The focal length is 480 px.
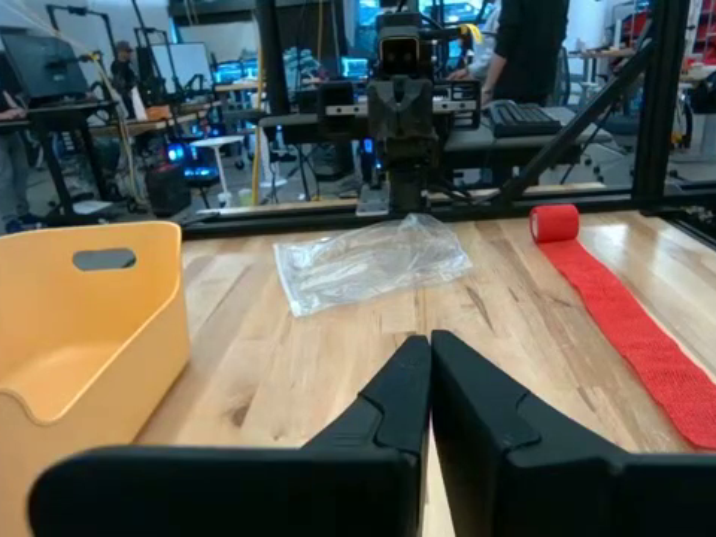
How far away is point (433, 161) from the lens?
71.2 centimetres

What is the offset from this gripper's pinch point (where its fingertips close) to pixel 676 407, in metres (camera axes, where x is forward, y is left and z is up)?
(0.215, -0.208, -0.078)

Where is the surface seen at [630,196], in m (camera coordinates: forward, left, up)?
(0.728, -0.426, 0.113)

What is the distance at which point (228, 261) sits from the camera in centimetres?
68.8

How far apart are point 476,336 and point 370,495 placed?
0.425 metres

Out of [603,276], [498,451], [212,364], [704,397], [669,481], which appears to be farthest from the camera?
[603,276]

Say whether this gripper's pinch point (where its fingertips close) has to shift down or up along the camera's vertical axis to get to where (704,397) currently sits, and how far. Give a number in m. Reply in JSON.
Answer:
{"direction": "down", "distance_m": 0.073}

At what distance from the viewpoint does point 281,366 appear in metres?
0.434

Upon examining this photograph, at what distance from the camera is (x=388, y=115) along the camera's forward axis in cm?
52.9

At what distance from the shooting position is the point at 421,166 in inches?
28.48

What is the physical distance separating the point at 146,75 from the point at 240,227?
4.104 metres

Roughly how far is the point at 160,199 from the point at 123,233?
4.079 metres

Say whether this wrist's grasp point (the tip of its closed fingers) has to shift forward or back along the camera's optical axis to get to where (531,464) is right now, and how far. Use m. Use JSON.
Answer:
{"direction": "back", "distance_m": 0.056}

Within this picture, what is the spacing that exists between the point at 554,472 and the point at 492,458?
1.6cm

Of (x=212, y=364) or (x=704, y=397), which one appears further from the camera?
(x=212, y=364)

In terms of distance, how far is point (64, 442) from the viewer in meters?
0.267

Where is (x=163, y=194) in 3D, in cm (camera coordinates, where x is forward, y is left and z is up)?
(420.6, 164.7, 62.7)

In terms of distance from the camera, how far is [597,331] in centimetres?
42.7

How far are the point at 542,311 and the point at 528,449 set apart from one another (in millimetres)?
447

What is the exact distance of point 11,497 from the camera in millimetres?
244

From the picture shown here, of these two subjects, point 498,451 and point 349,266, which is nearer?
point 498,451

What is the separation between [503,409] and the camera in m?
0.067

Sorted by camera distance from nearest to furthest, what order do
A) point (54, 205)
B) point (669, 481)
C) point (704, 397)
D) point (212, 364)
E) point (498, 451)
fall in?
1. point (669, 481)
2. point (498, 451)
3. point (704, 397)
4. point (212, 364)
5. point (54, 205)

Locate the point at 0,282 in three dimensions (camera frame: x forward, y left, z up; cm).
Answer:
(43.9, 31.2, -1.2)

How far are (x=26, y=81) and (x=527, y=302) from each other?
13.378 feet

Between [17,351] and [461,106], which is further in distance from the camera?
[461,106]

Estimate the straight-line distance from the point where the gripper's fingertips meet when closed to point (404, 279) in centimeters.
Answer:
45.4
